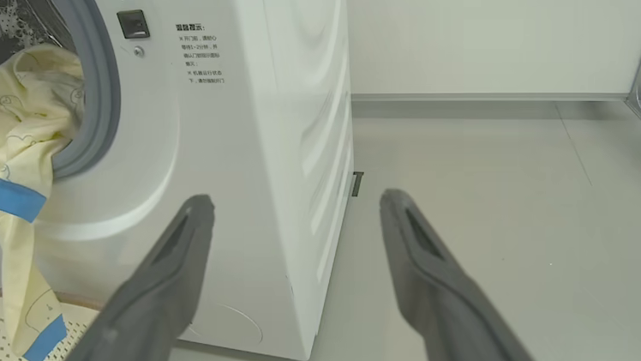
1. Say whether point column 10, row 220 is located less than 21 cm from the camera that shot this. Yes or no?
no
2. Determine the distance from point column 452, row 344 to point column 10, row 220. [cm]
Somewhere around 51.1 cm.
3. is point column 633, row 237 behind point column 410, row 272 depth-wise
Yes or no?
yes
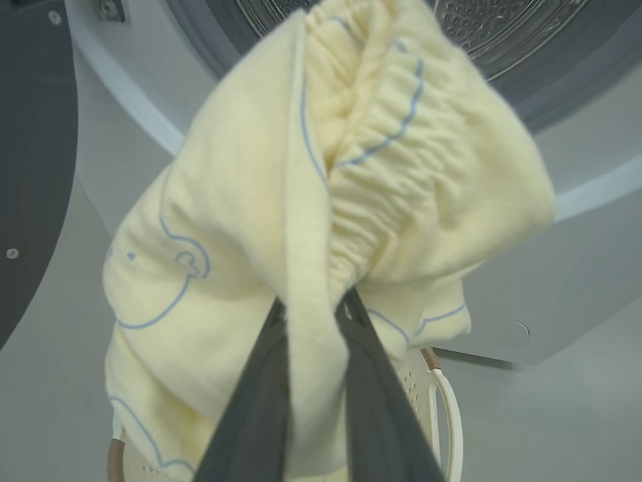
4. Say whether point column 505, row 334 is located less than 23 cm from the camera that shot this. Yes or no?
no
5. Determine the distance from point column 513, row 43 to point column 584, row 18. [cm]
Somewhere around 4.6 cm.
6. is point column 584, row 18 behind point column 110, row 197 depth-wise
Yes or no?
no
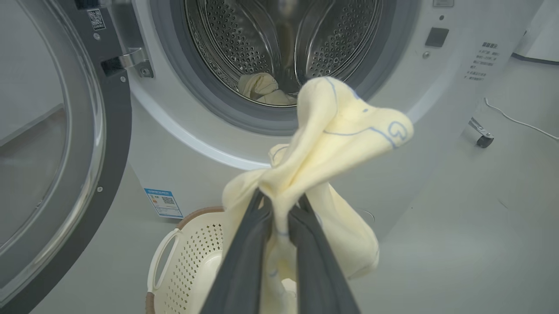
7. Say whether point column 217, row 246 is located less than 70 cm from the camera that shot this. Yes or no?
yes
8. Determine the distance from point column 181, row 100 to point column 156, row 172. [cm]
Somewhere around 18.0 cm.
9. is point column 480, row 17 behind point column 156, row 172 depth-wise
Yes or no?
no
